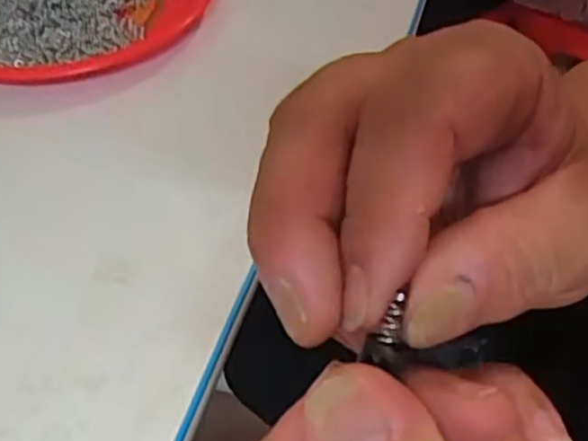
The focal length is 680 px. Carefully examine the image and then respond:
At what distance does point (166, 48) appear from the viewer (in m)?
0.493

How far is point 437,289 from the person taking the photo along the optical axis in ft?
0.415

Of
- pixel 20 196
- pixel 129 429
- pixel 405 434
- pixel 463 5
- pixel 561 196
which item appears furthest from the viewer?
pixel 463 5

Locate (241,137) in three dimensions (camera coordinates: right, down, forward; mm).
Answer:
(-37, -60, 493)

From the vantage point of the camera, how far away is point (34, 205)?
1.362ft

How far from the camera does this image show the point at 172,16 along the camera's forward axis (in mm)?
513

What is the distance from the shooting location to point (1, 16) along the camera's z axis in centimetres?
52.4

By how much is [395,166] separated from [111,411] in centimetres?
24.6

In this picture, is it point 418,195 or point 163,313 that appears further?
point 163,313

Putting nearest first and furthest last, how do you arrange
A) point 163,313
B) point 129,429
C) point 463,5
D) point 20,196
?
point 129,429 < point 163,313 < point 20,196 < point 463,5

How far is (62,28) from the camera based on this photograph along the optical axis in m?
0.516

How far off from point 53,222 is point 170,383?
0.446 feet

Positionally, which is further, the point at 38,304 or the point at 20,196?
the point at 20,196

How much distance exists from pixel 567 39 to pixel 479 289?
36.09 inches

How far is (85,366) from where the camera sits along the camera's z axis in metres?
0.342

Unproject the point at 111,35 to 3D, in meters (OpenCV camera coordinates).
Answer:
(-0.134, -0.137, 0.512)

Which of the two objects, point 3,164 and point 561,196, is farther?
point 3,164

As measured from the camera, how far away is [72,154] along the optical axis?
0.437m

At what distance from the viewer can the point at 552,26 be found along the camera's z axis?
0.910 meters

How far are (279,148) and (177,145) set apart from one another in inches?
13.68

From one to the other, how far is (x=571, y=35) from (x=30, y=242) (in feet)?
2.659

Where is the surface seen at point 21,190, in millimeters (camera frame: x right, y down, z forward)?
(-162, -18, 423)
